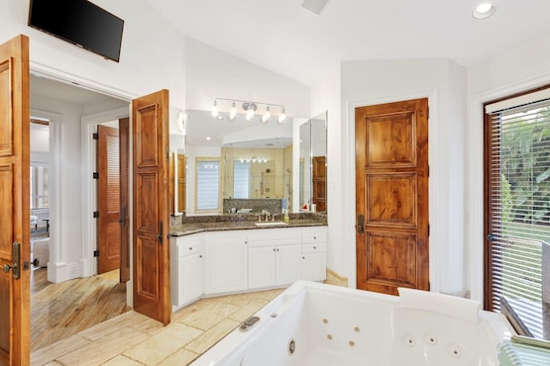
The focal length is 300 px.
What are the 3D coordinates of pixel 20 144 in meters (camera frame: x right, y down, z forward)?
(-1.39, -0.21, 1.68)

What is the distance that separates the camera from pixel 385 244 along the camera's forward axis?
311 centimetres

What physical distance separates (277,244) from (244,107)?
70.4 inches

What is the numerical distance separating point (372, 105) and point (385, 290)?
1.92m

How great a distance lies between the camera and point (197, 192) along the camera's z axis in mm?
3668

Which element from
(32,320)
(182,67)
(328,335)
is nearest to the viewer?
(328,335)

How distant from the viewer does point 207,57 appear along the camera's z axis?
12.2ft

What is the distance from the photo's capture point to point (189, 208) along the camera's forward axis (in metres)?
3.63

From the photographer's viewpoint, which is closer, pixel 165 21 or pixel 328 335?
pixel 328 335

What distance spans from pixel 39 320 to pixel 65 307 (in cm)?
31

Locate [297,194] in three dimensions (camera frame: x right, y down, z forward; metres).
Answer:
(0.30, 0.15, 3.99)

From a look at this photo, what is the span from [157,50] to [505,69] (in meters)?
3.26

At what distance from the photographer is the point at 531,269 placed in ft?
7.84

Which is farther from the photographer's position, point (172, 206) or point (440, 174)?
point (172, 206)

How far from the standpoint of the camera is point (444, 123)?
9.34ft

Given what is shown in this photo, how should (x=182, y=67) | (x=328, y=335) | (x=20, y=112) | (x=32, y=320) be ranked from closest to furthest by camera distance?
1. (x=20, y=112)
2. (x=328, y=335)
3. (x=32, y=320)
4. (x=182, y=67)

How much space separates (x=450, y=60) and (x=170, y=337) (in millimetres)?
3497

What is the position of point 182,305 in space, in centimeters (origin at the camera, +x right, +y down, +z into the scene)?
(-89, 119, 293)

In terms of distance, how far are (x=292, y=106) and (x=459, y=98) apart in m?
1.96

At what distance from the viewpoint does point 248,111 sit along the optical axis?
3907 mm

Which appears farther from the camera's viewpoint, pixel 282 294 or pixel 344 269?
pixel 344 269

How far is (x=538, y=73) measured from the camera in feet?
7.66

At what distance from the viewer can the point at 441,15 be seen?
2305 mm
